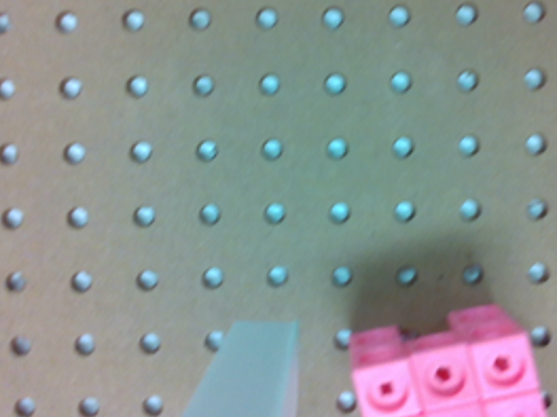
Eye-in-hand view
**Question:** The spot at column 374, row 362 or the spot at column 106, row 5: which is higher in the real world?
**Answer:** spot at column 374, row 362

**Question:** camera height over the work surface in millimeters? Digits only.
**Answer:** 249

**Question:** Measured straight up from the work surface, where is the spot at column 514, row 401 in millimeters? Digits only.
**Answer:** 39

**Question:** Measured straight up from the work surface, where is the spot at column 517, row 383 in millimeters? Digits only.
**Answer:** 39

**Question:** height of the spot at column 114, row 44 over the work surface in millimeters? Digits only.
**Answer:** 0

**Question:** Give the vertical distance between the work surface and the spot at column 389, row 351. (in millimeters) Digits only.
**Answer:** 29

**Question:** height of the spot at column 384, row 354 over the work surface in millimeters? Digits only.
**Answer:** 30

